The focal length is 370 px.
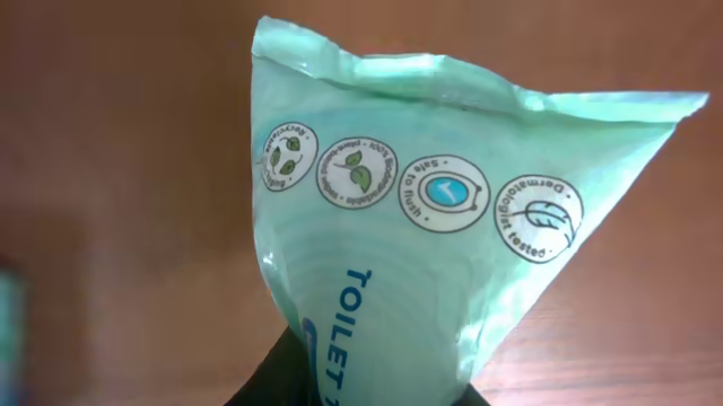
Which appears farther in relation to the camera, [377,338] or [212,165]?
[212,165]

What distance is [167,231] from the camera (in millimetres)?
141

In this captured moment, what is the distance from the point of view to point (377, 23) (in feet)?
0.486

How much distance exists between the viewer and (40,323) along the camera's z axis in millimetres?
135

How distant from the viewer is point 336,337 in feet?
0.216

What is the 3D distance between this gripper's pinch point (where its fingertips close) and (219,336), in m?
0.084

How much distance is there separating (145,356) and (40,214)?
0.217ft

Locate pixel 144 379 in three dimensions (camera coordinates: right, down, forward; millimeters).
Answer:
(-87, 72, 147)

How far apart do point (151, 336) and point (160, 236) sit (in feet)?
0.136

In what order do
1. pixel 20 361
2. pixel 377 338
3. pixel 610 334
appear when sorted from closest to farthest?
pixel 377 338, pixel 20 361, pixel 610 334

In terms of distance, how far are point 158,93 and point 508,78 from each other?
146 mm

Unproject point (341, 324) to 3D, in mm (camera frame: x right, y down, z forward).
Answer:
(-3, 22, 66)

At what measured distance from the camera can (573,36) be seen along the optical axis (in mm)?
170

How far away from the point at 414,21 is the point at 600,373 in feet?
0.703

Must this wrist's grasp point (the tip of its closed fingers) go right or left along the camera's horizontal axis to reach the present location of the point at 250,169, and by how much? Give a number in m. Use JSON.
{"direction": "left", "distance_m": 0.042}

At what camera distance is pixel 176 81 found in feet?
0.439

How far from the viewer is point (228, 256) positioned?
0.485 feet

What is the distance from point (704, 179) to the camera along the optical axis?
0.667ft

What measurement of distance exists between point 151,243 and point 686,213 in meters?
0.271

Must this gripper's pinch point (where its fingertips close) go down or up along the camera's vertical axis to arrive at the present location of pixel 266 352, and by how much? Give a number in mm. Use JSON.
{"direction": "down", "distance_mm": 30}

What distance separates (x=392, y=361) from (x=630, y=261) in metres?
0.198

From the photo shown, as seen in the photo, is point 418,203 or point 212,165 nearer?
point 418,203

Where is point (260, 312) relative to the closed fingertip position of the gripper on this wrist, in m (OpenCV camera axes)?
(-0.041, 0.012, 0.060)

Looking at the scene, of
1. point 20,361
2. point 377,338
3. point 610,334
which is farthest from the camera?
point 610,334

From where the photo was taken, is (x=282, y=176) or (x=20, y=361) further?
(x=20, y=361)

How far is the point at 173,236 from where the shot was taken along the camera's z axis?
0.142m

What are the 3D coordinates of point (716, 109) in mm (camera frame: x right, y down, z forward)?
(195, -50, 198)
